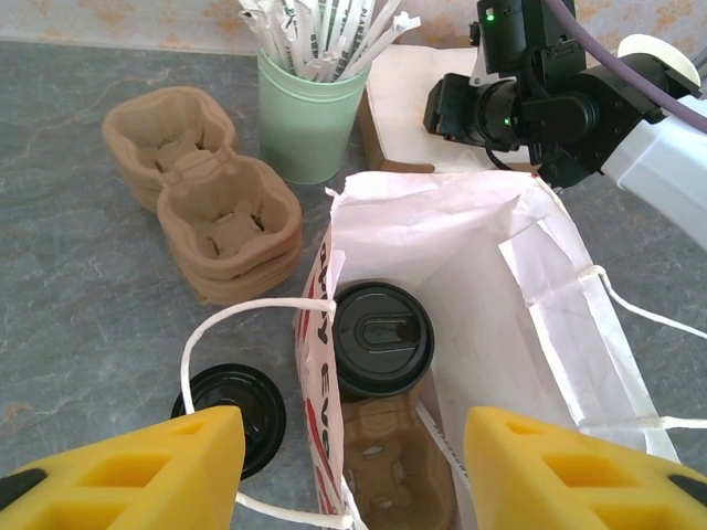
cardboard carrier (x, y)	(381,486)
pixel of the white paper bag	(486,276)
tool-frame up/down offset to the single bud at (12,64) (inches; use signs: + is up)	No single bud in view
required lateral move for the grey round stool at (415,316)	Not in view
